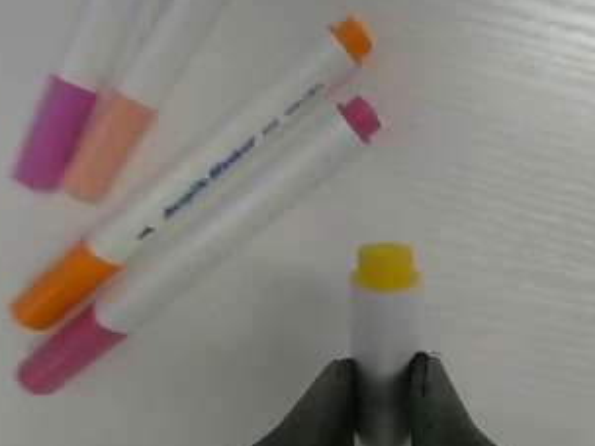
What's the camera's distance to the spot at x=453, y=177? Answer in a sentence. The photo places the spot at x=453, y=177 at a depth of 201 mm.
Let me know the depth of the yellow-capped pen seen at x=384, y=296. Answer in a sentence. From where the picture was taken, the yellow-capped pen seen at x=384, y=296 is about 132 mm away.
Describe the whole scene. Several white-bodied markers with purple, peach, orange and pink ends lie on a pale surface at the left. At the bottom, dark gripper fingers hold another white marker with a yellow end. The right side of the surface is empty.
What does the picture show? A gripper holds a white marker with a yellow end near other colourful markers on a pale surface.
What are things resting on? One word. Table
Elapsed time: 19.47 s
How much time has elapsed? 19.47 seconds
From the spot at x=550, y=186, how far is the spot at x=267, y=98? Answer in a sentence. The direct distance between the spot at x=550, y=186 and the spot at x=267, y=98 works out to 77 mm.
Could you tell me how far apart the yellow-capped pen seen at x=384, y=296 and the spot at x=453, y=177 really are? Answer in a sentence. The vector from the yellow-capped pen seen at x=384, y=296 to the spot at x=453, y=177 has a length of 77 mm.
